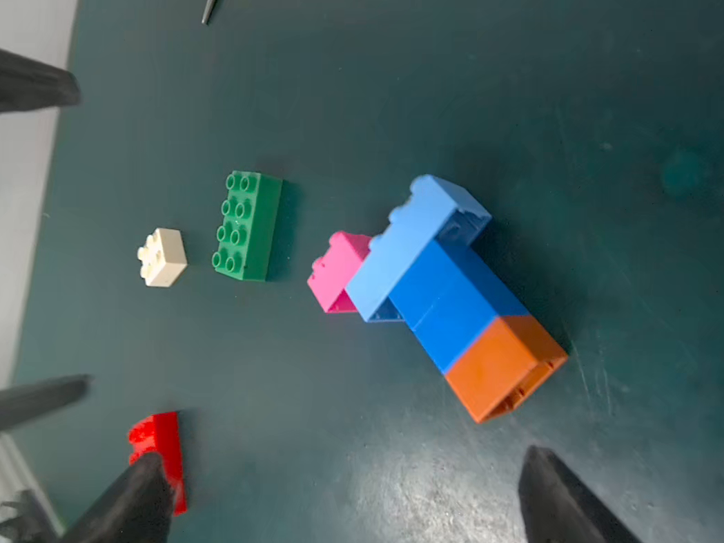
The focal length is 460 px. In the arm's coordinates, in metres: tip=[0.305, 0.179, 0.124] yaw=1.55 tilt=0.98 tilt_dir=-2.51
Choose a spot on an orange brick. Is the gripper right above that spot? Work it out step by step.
Orange brick: pixel (513, 357)
Going straight down, the gripper lands at: (541, 420)
Error right in the image: about 0.005 m, after correcting for the viewing angle (in raw pixels, the point is left of the landing spot)
Error up in the image: about 0.022 m
Image right, in the arm's axes = (cos(yaw), sin(yaw)) = (cos(1.55), sin(1.55)) = (0.021, 1.000)
Image up, in the arm's axes = (-sin(yaw), cos(yaw)) = (-1.000, 0.021)
Move = error right * image right + error up * image up = 0.005 * (0.021, 1.000) + 0.022 * (-1.000, 0.021) = (-0.022, 0.005) m
Goal = tip + move = (0.305, 0.179) + (-0.022, 0.005) = (0.283, 0.184) m
Length of the move = sqrt((-0.022)^2 + 0.005^2) = 0.023 m
Lined up (within 0.02 m)? 0.023 >= 0.02, so no
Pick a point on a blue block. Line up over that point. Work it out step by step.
Blue block: pixel (448, 297)
Going straight down, the gripper lands at: (541, 420)
Error right in the image: about -0.017 m
Error up in the image: about 0.042 m
Image right, in the arm's axes = (cos(yaw), sin(yaw)) = (cos(1.55), sin(1.55)) = (0.021, 1.000)
Image up, in the arm's axes = (-sin(yaw), cos(yaw)) = (-1.000, 0.021)
Move = error right * image right + error up * image up = -0.017 * (0.021, 1.000) + 0.042 * (-1.000, 0.021) = (-0.042, -0.016) m
Goal = tip + move = (0.305, 0.179) + (-0.042, -0.016) = (0.263, 0.163) m
Length of the move = sqrt((-0.042)^2 + (-0.016)^2) = 0.045 m
Lined up before moving (within 0.02 m)? 0.045 >= 0.02, so no
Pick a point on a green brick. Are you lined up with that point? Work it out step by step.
Green brick: pixel (250, 204)
Going straight down, the gripper lands at: (541, 420)
Error right in the image: about -0.158 m
Error up in the image: about 0.106 m
Image right, in the arm's axes = (cos(yaw), sin(yaw)) = (cos(1.55), sin(1.55)) = (0.021, 1.000)
Image up, in the arm's axes = (-sin(yaw), cos(yaw)) = (-1.000, 0.021)
Move = error right * image right + error up * image up = -0.158 * (0.021, 1.000) + 0.106 * (-1.000, 0.021) = (-0.109, -0.156) m
Goal = tip + move = (0.305, 0.179) + (-0.109, -0.156) = (0.196, 0.023) m
Length of the move = sqrt((-0.109)^2 + (-0.156)^2) = 0.190 m
Lined up (within 0.02 m)? 0.190 >= 0.02, so no
